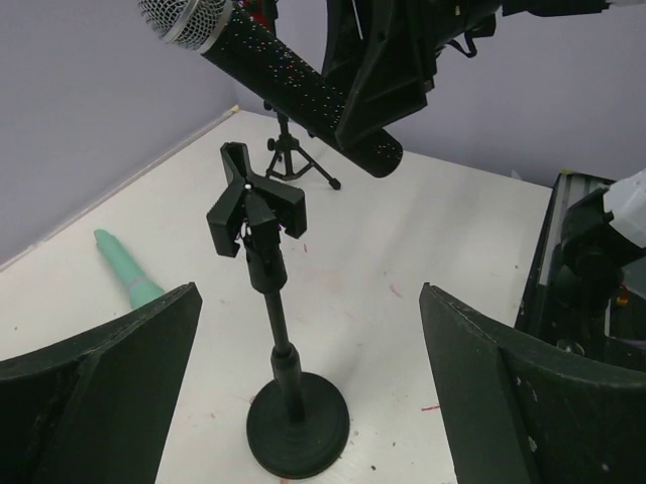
The camera is separated from the spot at pixel 598,40 by 57.7 centimeters.
A string stretched from the spot at pixel 400,351 to the spot at pixel 25,174 would measure 62.7 centimeters.
In camera coordinates, the spot at pixel 400,351 has a depth of 48.2 centimeters.
The depth of the spot at pixel 556,58 exceeds that of the spot at pixel 11,336 by 9.9 centimeters.
In the real scene, the spot at pixel 445,415 and the spot at pixel 556,58 are separated by 68.8 centimeters, point to point.
In the real scene, the spot at pixel 598,40 and the spot at pixel 11,336 are separated by 92.3 centimeters, point to point.
The distance from the camera to the spot at pixel 1,123 is 56.6 centimeters.
The range from the camera to the spot at pixel 25,174 is 61.5 centimeters.
